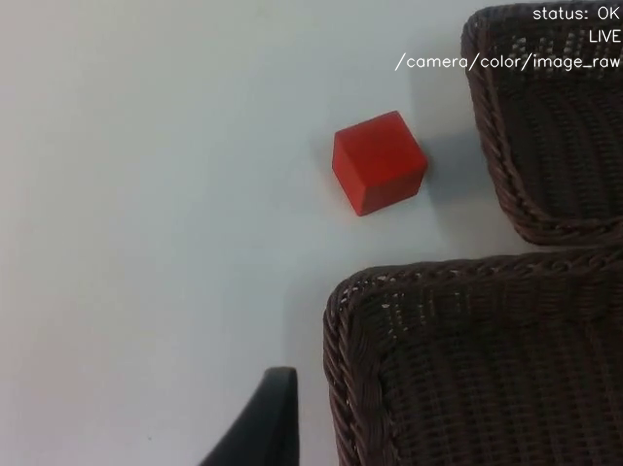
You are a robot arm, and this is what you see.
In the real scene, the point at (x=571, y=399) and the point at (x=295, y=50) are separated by 34.2 cm, point to point.
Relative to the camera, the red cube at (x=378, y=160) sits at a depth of 40.9 cm.
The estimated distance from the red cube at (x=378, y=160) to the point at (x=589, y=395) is 20.4 cm.
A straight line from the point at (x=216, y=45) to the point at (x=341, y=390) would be 32.0 cm long.
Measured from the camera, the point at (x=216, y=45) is 50.6 cm away.
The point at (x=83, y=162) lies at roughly 45.5 cm from the camera.
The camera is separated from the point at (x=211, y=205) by 44.3 cm.
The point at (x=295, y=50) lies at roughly 50.6 cm from the camera.
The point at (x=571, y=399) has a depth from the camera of 38.2 cm.
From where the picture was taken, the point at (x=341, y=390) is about 33.0 cm away.
